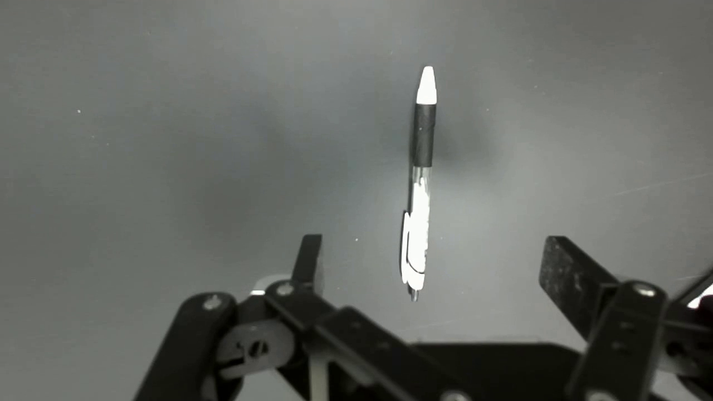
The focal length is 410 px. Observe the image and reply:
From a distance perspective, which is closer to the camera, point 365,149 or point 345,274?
point 365,149

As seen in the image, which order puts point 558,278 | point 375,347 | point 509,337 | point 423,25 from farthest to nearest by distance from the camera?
point 509,337, point 423,25, point 558,278, point 375,347

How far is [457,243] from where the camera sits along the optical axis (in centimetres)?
25.3

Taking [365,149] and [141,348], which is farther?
[141,348]

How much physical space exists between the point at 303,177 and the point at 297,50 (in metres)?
0.071

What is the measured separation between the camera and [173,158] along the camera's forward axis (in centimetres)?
23.8

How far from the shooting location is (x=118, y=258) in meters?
0.255

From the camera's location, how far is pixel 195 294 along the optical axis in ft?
0.860

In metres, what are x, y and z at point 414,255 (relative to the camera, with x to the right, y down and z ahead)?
(0.034, 0.032, 0.249)

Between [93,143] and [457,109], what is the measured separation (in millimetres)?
210

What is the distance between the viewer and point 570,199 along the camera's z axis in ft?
0.804

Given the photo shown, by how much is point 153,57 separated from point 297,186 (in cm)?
10.5

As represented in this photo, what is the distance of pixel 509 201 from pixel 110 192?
23.9 centimetres

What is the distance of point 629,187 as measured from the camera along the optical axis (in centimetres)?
24.3

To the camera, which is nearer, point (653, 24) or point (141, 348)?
point (653, 24)

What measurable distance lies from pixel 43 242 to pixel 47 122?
0.246ft

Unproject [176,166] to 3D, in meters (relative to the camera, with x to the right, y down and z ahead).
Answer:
(-0.107, -0.021, 0.240)

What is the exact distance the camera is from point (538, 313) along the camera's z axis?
265 millimetres

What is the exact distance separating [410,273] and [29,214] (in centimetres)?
23.5

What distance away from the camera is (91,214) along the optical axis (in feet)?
0.813

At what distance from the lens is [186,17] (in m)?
0.218

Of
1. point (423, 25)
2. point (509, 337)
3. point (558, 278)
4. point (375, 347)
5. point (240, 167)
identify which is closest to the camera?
point (375, 347)

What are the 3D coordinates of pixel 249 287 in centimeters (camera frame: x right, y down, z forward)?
(-6.9, 5.4, 26.1)
